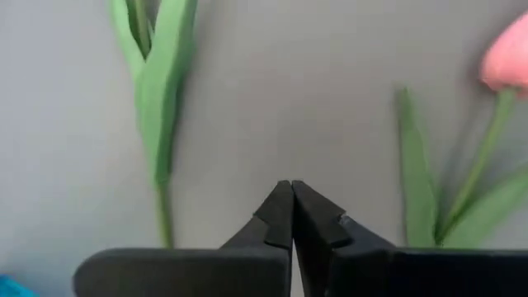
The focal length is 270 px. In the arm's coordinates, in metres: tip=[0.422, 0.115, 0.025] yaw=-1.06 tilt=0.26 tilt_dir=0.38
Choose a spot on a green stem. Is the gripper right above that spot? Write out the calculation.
Green stem: pixel (506, 95)
Spot straight below the gripper: (283, 182)
Offset right in the picture ≈ 0.102 m
Offset up in the picture ≈ 0.044 m
Picture right, in the arm's axes = (cos(yaw), sin(yaw)) = (cos(-1.06), sin(-1.06)) = (0.489, -0.872)
Picture up, in the arm's axes = (-sin(yaw), cos(yaw)) = (0.872, 0.489)
Move = offset right × picture right + offset up × picture up = 0.102 × (0.489, -0.872) + 0.044 × (0.872, 0.489) = (0.088, -0.067) m
Target = tip + move = (0.422, 0.115) + (0.088, -0.067) = (0.510, 0.048) m
Distance to move = √(0.088² + (-0.067)²) = 0.111 m
Lined up (within 0.02 m)? 0.111 ≥ 0.02, so no
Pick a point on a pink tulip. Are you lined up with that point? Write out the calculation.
Pink tulip: pixel (505, 64)
Spot straight below the gripper: (283, 182)
Offset right in the picture ≈ 0.091 m
Offset up in the picture ≈ 0.054 m
Picture right, in the arm's axes = (cos(yaw), sin(yaw)) = (cos(-1.06), sin(-1.06)) = (0.489, -0.872)
Picture up, in the arm's axes = (-sin(yaw), cos(yaw)) = (0.872, 0.489)
Move = offset right × picture right + offset up × picture up = 0.091 × (0.489, -0.872) + 0.054 × (0.872, 0.489) = (0.092, -0.053) m
Target = tip + move = (0.422, 0.115) + (0.092, -0.053) = (0.514, 0.062) m
Distance to move = √(0.092² + (-0.053)²) = 0.106 m
Lined up (within 0.02 m)? 0.106 ≥ 0.02, so no
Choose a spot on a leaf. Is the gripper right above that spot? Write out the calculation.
Leaf: pixel (417, 180)
Spot straight below the gripper: (283, 182)
Offset right in the picture ≈ 0.066 m
Offset up in the picture ≈ 0.002 m
Picture right, in the arm's axes = (cos(yaw), sin(yaw)) = (cos(-1.06), sin(-1.06)) = (0.489, -0.872)
Picture up, in the arm's axes = (-sin(yaw), cos(yaw)) = (0.872, 0.489)
Move = offset right × picture right + offset up × picture up = 0.066 × (0.489, -0.872) + 0.002 × (0.872, 0.489) = (0.034, -0.057) m
Target = tip + move = (0.422, 0.115) + (0.034, -0.057) = (0.456, 0.058) m
Distance to move = √(0.034² + (-0.057)²) = 0.066 m
Lined up (within 0.02 m)? 0.066 ≥ 0.02, so no
